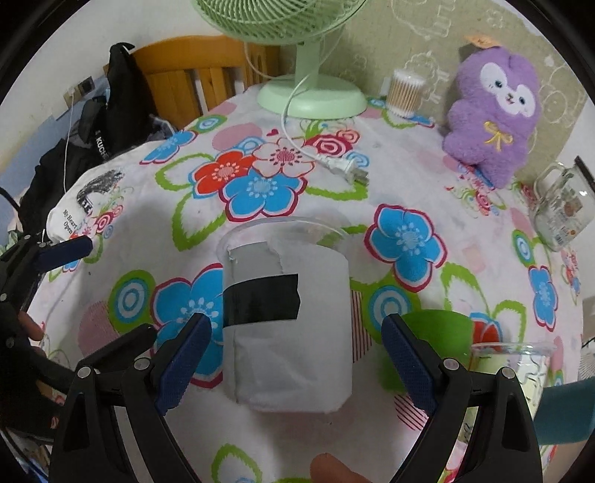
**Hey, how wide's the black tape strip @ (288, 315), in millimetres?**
My estimate is 17 millimetres.

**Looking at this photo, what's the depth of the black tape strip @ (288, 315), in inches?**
About 3.2 inches from the camera.

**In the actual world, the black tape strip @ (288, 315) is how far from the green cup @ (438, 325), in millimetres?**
Roughly 81 millimetres.

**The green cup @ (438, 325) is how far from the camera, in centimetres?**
Estimated at 9.9 centimetres.

